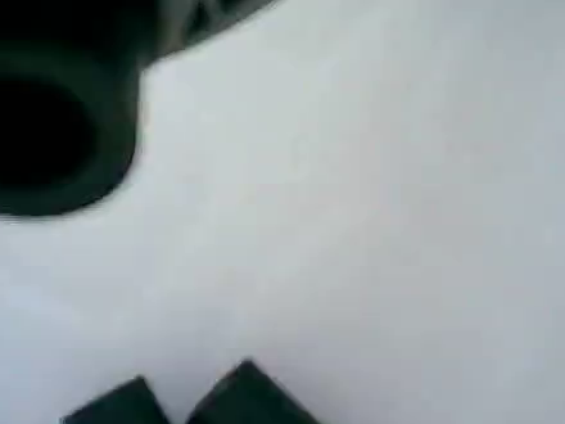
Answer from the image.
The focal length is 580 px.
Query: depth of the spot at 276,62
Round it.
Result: about 27cm
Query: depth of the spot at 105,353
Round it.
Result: about 27cm
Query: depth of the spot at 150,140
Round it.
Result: about 27cm
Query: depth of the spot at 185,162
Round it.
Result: about 27cm
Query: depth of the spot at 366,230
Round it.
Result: about 27cm
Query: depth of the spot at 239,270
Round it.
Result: about 27cm
